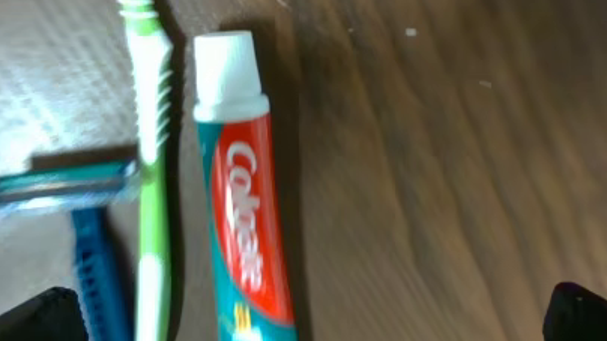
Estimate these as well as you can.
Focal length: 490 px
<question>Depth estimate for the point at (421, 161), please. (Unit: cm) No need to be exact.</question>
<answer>roughly 16 centimeters</answer>
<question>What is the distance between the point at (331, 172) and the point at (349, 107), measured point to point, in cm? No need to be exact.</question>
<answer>roughly 2 centimeters</answer>
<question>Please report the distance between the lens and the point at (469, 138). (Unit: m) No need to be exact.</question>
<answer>roughly 0.16 meters</answer>
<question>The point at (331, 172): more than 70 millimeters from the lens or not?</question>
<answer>yes</answer>
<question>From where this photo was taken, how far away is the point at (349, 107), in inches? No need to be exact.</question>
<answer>roughly 6 inches</answer>
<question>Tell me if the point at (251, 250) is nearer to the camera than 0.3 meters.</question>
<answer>yes</answer>
